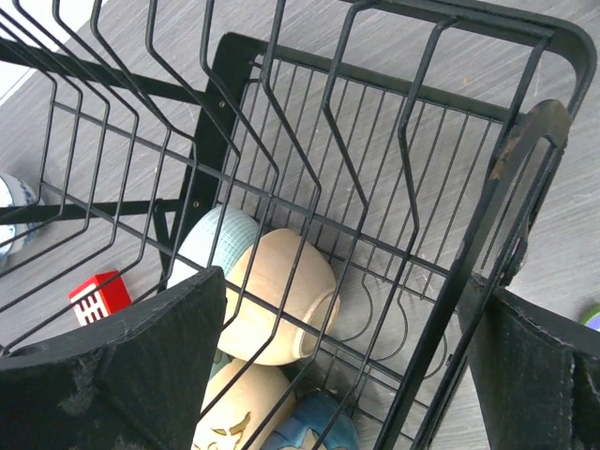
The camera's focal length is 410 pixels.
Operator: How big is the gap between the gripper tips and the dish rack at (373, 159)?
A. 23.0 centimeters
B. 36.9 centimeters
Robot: A
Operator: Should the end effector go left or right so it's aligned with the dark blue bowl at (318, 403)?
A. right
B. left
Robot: B
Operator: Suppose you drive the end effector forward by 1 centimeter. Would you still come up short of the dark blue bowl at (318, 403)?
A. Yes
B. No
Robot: A
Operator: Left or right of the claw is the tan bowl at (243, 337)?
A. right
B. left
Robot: B
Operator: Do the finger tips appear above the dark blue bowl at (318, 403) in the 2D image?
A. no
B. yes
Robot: B
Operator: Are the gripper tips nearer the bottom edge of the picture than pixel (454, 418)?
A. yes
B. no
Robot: B
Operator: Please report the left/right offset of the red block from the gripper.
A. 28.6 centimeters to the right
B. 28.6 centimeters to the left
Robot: B
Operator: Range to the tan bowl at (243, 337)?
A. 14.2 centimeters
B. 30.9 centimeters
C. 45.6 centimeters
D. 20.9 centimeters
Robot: B
